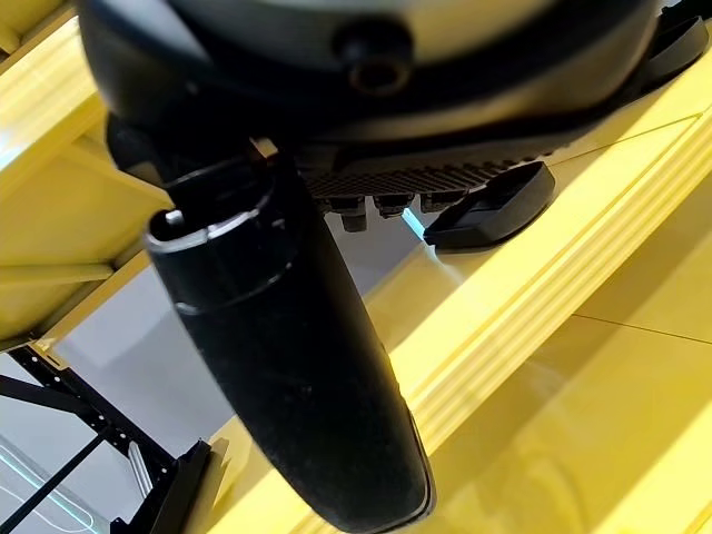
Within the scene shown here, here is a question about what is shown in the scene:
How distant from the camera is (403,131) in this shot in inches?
1.95

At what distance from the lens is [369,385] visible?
6.7cm

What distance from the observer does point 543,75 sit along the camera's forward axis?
0.042 meters

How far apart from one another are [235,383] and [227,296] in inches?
0.72

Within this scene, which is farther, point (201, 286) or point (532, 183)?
point (532, 183)

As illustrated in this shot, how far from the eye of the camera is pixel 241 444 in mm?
526

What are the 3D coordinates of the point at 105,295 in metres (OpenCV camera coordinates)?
(-0.480, 0.037, 0.642)

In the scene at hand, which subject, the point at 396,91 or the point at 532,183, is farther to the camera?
the point at 532,183

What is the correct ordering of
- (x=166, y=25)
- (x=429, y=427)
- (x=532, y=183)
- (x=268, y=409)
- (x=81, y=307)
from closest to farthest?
(x=166, y=25) → (x=268, y=409) → (x=429, y=427) → (x=532, y=183) → (x=81, y=307)

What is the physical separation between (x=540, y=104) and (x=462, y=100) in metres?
0.011

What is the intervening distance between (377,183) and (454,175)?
1.5cm

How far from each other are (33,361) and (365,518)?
82.5 cm

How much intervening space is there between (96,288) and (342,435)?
2.450 feet

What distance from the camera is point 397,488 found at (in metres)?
0.079

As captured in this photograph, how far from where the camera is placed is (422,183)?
70mm

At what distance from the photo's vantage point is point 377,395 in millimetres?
69

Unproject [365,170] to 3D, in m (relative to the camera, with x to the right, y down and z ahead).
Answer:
(0.002, -0.019, 0.062)

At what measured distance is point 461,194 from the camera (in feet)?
0.298

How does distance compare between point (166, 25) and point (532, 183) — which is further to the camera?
point (532, 183)

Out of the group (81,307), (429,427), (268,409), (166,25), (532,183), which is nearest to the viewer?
(166,25)

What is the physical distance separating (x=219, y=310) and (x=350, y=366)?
0.026 m

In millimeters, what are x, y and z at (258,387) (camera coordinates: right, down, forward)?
(-17, 20, 60)

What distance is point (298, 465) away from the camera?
0.070m
